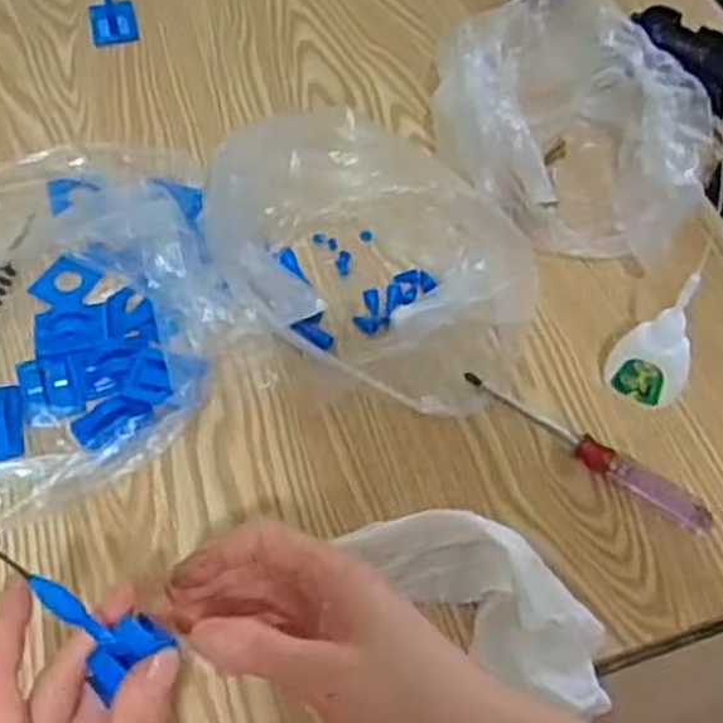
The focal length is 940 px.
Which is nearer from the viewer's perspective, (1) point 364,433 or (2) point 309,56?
(1) point 364,433

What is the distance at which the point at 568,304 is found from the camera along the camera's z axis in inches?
23.04

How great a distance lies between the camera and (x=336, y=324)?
57.5 cm

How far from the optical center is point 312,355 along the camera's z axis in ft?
1.744

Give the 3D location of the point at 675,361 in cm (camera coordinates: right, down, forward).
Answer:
(16.9, 0.0, 51.6)

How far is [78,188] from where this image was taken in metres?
0.608

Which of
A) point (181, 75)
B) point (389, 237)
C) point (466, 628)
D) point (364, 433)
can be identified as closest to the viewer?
point (466, 628)

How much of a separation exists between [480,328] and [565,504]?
11.6cm

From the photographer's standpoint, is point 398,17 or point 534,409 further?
point 398,17

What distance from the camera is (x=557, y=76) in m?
0.648

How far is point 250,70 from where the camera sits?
69.7 centimetres

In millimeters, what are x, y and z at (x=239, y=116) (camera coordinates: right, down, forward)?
(-88, -176, 670)

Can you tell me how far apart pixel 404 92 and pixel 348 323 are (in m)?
0.201

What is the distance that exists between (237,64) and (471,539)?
411 millimetres

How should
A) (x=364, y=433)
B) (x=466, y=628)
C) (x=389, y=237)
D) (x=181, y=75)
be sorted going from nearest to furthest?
(x=466, y=628) < (x=364, y=433) < (x=389, y=237) < (x=181, y=75)

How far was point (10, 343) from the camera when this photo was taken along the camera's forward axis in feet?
1.830

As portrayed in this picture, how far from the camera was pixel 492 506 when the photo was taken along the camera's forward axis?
517 millimetres

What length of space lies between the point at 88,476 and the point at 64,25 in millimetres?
392

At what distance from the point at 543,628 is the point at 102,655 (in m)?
0.213

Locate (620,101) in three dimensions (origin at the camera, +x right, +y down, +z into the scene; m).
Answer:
(0.176, -0.178, 0.646)

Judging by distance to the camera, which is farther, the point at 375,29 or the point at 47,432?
the point at 375,29

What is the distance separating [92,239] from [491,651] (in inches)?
11.87

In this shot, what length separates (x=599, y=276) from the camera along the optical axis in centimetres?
60.1
